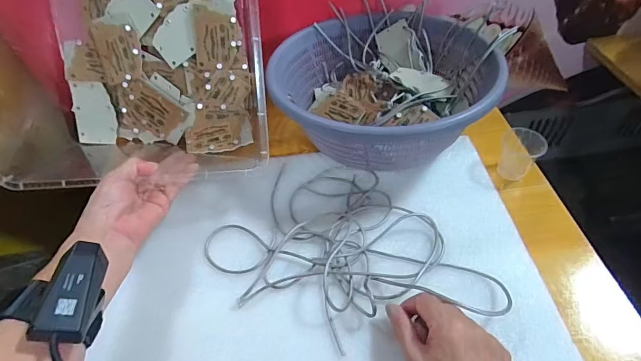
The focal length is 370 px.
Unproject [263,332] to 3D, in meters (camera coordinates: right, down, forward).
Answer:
(-0.059, 0.156, 0.380)

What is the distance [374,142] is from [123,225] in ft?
1.018

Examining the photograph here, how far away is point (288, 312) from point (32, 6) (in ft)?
1.955

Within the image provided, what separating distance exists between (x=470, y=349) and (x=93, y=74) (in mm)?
566

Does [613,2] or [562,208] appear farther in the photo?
[613,2]

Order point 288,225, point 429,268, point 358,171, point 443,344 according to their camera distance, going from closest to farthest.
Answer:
point 443,344, point 429,268, point 288,225, point 358,171

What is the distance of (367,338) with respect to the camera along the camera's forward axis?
0.368 metres

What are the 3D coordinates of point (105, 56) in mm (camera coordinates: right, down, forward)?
(-294, -169, 503)

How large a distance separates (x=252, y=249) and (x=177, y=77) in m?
0.275

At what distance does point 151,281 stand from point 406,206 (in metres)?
0.315

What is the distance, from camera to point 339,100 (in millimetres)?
552

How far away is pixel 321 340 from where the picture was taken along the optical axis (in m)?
0.372

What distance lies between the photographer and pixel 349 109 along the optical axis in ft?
1.766

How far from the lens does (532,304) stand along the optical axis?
1.236 feet

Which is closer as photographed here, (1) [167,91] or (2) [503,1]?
(1) [167,91]

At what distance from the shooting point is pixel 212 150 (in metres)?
0.487

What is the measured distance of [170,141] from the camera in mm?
525

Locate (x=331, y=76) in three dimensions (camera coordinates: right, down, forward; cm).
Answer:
(1.8, -17.2, 60.6)

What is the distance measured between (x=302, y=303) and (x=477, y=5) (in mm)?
549

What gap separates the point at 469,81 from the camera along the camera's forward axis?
51.5 centimetres

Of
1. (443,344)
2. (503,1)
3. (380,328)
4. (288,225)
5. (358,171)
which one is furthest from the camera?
(503,1)

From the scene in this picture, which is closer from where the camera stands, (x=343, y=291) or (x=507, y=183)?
(x=343, y=291)

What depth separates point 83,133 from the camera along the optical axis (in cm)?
54.0
